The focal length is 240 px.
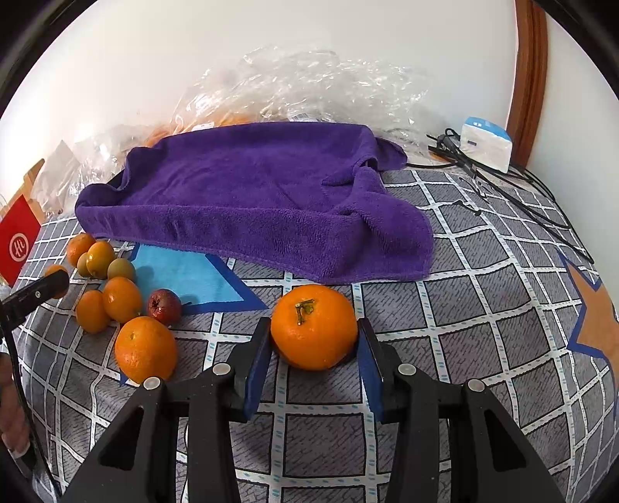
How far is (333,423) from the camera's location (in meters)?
0.09

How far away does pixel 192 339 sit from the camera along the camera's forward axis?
0.12m

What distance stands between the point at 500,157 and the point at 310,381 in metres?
0.39

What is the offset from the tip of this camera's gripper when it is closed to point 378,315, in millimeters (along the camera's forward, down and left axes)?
(3, -6, -36)

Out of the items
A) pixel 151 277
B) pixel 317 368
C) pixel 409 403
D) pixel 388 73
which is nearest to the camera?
pixel 409 403

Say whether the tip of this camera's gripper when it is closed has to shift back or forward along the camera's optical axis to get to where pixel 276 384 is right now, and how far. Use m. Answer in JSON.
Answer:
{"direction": "back", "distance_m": 0.023}

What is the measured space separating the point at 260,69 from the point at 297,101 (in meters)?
0.11

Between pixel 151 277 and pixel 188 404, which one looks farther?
pixel 151 277

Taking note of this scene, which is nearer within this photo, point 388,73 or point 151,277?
point 151,277

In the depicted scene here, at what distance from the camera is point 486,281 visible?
13.8 centimetres

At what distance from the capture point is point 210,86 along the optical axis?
313 mm

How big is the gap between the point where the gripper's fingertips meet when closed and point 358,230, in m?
0.06

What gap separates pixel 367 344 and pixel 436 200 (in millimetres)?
170

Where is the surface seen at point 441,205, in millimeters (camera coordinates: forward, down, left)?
(194, -53, -117)

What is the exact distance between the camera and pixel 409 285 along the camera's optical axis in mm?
144

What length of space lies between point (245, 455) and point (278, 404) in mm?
32

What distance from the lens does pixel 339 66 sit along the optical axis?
292 millimetres

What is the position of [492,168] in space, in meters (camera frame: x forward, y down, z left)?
(0.276, -0.150, -0.279)

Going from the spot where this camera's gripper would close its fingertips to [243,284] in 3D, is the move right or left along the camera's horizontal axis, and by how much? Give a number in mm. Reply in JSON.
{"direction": "left", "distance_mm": 48}

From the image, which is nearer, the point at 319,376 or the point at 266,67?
the point at 319,376

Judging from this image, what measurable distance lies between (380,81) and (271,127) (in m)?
0.19

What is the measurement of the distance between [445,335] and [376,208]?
0.281 feet

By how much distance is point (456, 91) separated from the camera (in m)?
0.32

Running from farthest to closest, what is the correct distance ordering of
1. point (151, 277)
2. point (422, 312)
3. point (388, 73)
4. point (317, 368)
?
point (388, 73), point (151, 277), point (422, 312), point (317, 368)

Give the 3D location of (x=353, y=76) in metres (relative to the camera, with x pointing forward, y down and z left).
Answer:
(0.289, -0.297, -0.061)

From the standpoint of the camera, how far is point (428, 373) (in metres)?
0.10

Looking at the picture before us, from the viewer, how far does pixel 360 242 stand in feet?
0.45
